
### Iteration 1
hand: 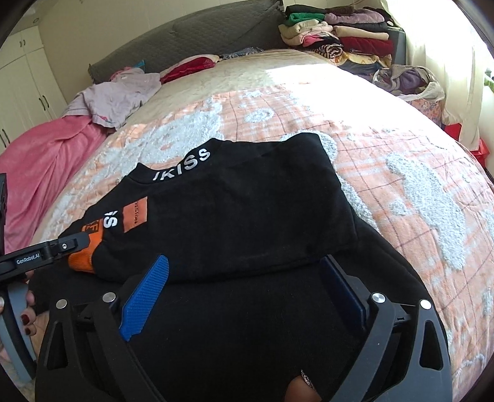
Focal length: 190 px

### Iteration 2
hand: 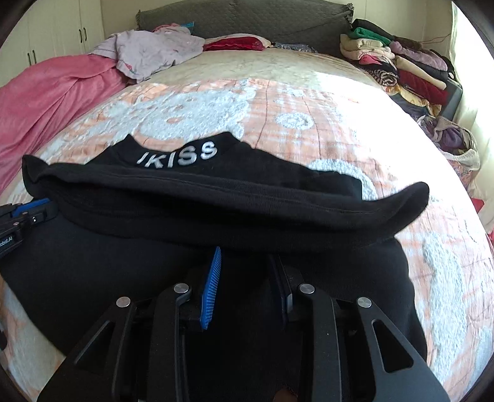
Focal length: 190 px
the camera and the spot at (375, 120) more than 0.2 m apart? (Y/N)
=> Y.
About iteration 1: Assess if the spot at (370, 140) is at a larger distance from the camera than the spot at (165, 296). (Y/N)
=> Y.
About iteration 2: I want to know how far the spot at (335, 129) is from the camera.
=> Estimated at 0.271 m.
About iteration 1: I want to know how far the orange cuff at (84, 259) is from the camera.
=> It's 0.164 m away.
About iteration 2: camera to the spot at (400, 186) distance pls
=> Its depth is about 0.193 m.
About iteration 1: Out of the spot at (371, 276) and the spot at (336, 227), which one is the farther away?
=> The spot at (336, 227) is the farther one.
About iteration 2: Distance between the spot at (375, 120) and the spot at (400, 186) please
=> ~0.212 m
